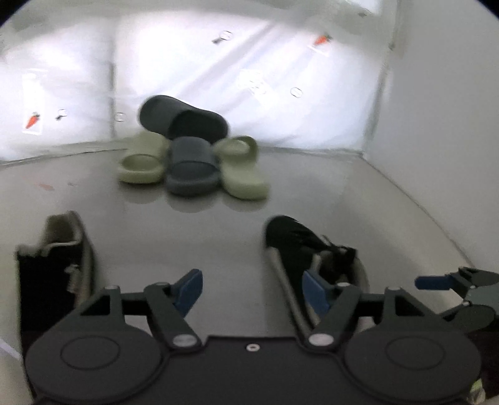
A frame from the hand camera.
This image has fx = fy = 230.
Suppose a robot drags the black sneaker near 65,267 a little to the left. Relative to the image, is that toward the centre or away from the centre?
Away from the centre.
If the camera focused exactly on the black sneaker near 65,267, would the dark grey slide near 193,173 be blurred because it lies behind the focus or in front of the focus?
Behind the focus.
Does nudging the black sneaker near 65,267 toward the right edge of the picture mean closing in on the dark grey slide near 193,173 sideways?
Yes.
Suppose the photo is turned upside down. Does the dark grey slide near 193,173 end up nearer the top than the black sneaker near 65,267?
No.
